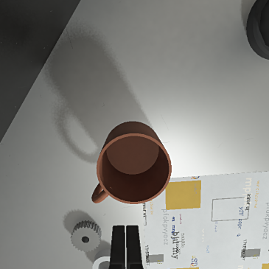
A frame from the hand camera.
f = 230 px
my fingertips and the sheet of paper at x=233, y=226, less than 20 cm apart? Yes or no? No
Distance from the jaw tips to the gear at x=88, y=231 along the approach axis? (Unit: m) 0.181 m
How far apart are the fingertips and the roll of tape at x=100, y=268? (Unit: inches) 11.1 in
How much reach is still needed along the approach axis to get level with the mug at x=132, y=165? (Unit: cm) 19.3 cm
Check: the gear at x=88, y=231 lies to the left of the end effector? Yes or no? Yes
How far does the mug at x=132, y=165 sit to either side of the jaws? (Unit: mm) 12 mm to the right
